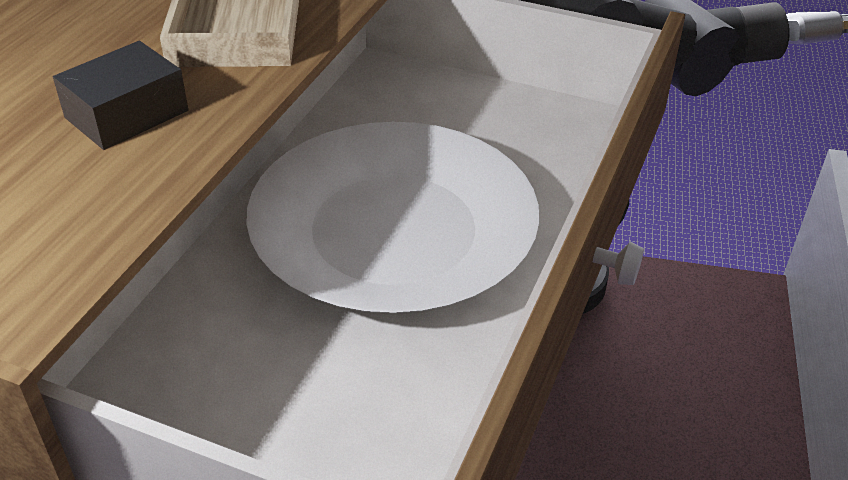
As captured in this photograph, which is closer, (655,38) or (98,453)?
(98,453)

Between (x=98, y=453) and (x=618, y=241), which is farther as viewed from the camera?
(x=618, y=241)

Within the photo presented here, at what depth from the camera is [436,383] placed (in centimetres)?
59.2

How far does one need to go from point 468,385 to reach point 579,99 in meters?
0.327

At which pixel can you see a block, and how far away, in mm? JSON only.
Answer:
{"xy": [121, 94], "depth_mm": 585}

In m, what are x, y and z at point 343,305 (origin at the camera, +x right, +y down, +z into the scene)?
(-0.050, 0.041, 0.607)

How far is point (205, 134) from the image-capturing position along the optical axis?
0.609 meters

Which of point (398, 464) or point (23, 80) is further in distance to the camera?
point (23, 80)

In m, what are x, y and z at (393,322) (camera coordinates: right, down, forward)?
(-0.020, 0.053, 0.629)

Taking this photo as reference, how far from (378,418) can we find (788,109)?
2730mm

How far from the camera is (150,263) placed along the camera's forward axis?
638 mm

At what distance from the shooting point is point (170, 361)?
60.2 centimetres

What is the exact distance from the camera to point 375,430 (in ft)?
1.854

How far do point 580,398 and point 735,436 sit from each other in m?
0.175

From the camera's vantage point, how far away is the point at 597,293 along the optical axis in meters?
1.209

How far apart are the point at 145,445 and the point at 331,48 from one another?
0.321 m

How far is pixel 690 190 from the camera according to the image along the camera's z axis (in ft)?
8.849

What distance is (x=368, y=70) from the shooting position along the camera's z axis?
851 millimetres
